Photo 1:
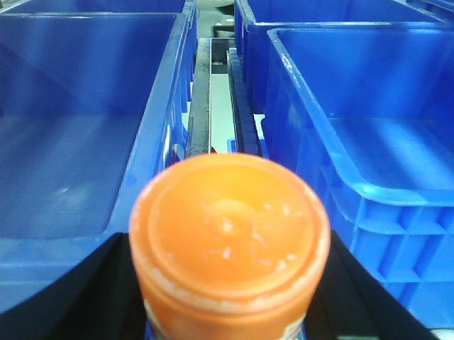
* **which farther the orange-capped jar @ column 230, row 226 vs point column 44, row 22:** Point column 44, row 22
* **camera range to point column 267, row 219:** 8 centimetres
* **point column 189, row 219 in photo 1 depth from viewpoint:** 8 centimetres
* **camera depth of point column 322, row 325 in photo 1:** 8 centimetres
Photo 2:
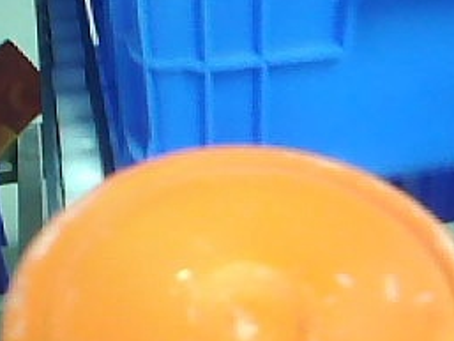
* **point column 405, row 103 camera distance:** 43 centimetres
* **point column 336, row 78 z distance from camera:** 41 centimetres
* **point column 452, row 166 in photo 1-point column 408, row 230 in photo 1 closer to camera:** Point column 408, row 230 in photo 1
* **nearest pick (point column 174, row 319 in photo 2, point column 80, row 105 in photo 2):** Point column 174, row 319 in photo 2
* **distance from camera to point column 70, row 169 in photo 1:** 47 centimetres
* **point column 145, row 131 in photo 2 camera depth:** 42 centimetres
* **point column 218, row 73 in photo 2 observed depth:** 40 centimetres
